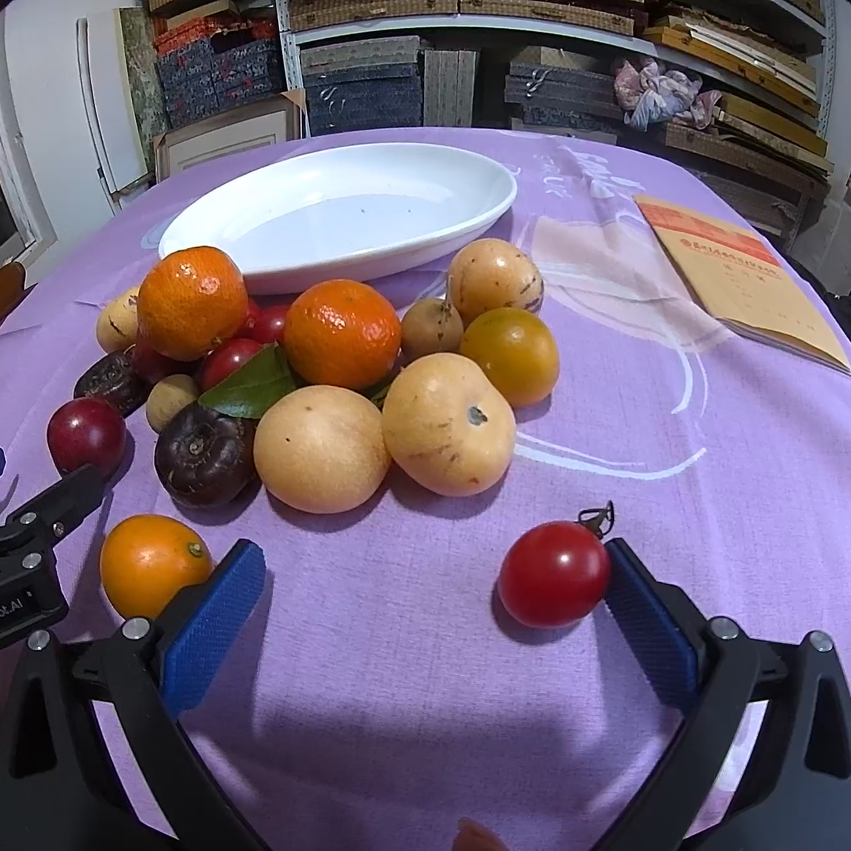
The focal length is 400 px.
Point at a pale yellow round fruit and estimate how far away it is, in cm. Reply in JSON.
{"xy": [321, 456], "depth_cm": 11.3}
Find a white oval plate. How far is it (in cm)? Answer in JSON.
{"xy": [383, 208], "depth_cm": 26.9}
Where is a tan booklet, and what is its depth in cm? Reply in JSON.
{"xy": [724, 264], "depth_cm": 23.3}
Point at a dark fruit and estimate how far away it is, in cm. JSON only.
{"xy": [205, 450], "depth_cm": 12.4}
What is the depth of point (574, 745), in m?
0.083
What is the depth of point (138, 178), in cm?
100.6
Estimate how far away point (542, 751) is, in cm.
8.3
